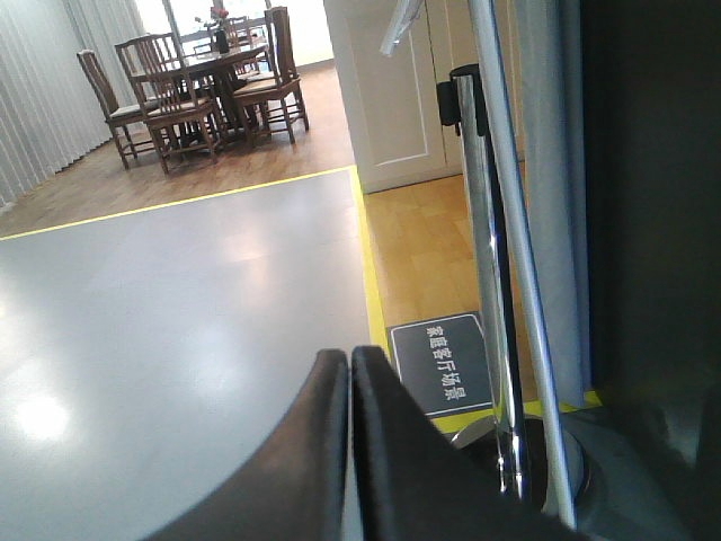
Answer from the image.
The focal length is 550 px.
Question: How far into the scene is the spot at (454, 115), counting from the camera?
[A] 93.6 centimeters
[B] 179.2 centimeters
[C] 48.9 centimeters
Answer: [A]

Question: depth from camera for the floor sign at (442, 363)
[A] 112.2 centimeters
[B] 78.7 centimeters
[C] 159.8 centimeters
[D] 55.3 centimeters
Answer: [C]

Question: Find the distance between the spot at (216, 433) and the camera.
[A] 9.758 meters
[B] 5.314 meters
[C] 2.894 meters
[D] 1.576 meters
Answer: [D]

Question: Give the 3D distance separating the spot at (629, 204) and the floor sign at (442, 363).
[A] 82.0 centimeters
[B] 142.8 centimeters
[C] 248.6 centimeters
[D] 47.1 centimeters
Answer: [A]

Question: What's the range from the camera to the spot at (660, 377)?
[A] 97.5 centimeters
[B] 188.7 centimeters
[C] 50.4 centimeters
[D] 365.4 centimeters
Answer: [A]

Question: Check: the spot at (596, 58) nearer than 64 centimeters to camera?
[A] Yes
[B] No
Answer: [B]

